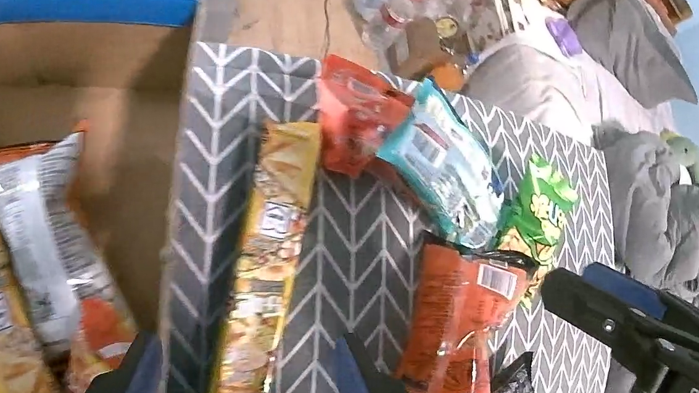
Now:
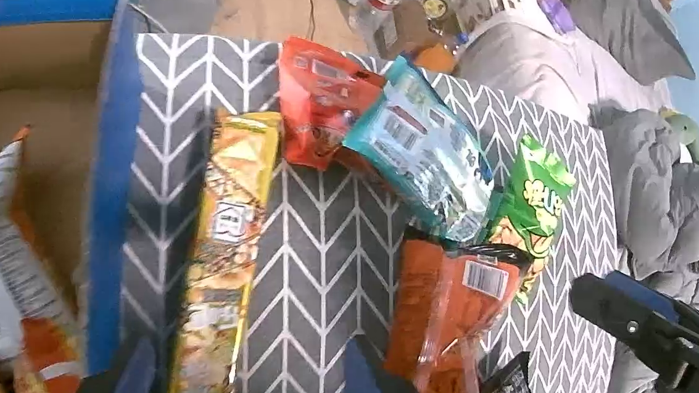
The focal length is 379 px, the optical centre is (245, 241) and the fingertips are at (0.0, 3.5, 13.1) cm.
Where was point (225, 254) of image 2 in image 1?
[270, 249]
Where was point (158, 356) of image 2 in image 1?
[200, 343]
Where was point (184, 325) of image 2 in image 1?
[231, 312]
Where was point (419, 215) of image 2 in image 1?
[437, 222]
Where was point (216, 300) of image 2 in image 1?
[262, 291]
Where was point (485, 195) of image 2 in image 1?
[495, 207]
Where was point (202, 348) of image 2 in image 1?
[247, 335]
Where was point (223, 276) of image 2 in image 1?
[269, 269]
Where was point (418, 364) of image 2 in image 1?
[436, 356]
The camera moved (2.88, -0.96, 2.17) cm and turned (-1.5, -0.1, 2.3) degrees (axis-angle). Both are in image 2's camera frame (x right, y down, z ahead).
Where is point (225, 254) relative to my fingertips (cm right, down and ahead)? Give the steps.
Same point in image 1: (270, 249)
Lens distortion: small
Without the rotation = (270, 249) rotated by (1.5, 0.1, -2.3) degrees = (271, 238)
Disparity in x = 271 - 225 = 46 px
Pixels from centre = 271 - 245 = 26 px
Depth = (focal length * move right - pixels from centre * move ahead) / disparity = (379 * 2.88 - 26 * 2.17) / 46 = (1091.52 - 56.42) / 46 = 1035.1 / 46 = 22.5 cm
Right of the camera = (x - centre x) * depth / focal length = (225 - 245) * 22.5 / 379 = -1.2 cm
Down from the camera = (y - centre y) * depth / focal length = (254 - 241) * 22.5 / 379 = 0.8 cm
From the fingertips = (right, down, depth) - fingertips = (-1.2, 0.8, 22.5) - (0.0, 3.5, 13.1) = (-1.2, -2.7, 9.4) cm
Would closing now pinch that exact spot? no
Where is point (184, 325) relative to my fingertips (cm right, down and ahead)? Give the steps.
Same point in image 1: (231, 312)
Lens distortion: small
Without the rotation = (231, 312) rotated by (1.5, 0.1, -2.3) degrees = (234, 302)
Disparity in x = 234 - 184 = 50 px
Pixels from centre = 234 - 245 = -11 px
Depth = (focal length * move right - pixels from centre * move ahead) / disparity = (379 * 2.88 - (-11) * 2.17) / 50 = (1091.52 - (-23.87)) / 50 = 1115.39 / 50 = 22.3 cm
Right of the camera = (x - centre x) * depth / focal length = (184 - 245) * 22.3 / 379 = -3.6 cm
Down from the camera = (y - centre y) * depth / focal length = (325 - 241) * 22.3 / 379 = 4.9 cm
From the fingertips = (right, down, depth) - fingertips = (-3.6, 4.9, 22.3) - (0.0, 3.5, 13.1) = (-3.6, 1.4, 9.2) cm
Would closing now pinch that exact spot? no
